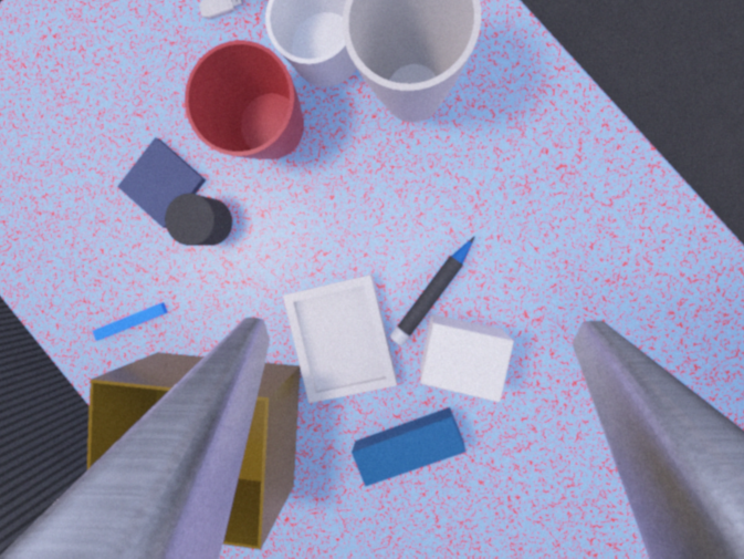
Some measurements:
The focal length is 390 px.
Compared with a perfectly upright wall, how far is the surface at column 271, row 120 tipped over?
90 degrees
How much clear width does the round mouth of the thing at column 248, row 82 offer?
8.4 cm
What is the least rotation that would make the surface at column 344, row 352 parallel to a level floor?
0 degrees
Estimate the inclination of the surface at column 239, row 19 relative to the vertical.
90 degrees
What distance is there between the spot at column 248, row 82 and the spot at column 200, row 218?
13.2 cm
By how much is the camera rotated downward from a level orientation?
82 degrees
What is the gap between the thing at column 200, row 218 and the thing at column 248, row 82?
4.9 cm
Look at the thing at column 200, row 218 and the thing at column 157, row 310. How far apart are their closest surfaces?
7.2 cm
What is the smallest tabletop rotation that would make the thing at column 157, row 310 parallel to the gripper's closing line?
22 degrees
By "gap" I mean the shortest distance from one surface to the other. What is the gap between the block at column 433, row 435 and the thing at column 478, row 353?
3.1 cm
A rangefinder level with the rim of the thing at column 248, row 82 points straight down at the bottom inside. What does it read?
6.9 cm
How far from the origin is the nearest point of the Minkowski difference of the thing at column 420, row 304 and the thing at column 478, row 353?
0.4 cm
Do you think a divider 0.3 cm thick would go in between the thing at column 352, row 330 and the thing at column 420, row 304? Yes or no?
yes
